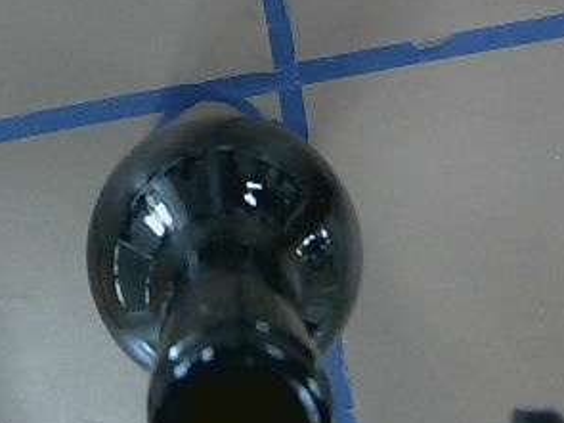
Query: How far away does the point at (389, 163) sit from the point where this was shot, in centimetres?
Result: ~38.4 centimetres.
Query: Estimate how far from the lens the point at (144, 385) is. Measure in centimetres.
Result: ~39.5 centimetres.
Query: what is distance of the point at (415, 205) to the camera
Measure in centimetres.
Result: ~38.9 centimetres.
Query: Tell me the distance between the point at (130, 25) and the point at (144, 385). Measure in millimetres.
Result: ~157 millimetres.
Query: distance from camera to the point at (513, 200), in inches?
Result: ~15.5 inches.
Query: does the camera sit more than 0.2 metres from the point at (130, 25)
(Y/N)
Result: Y.
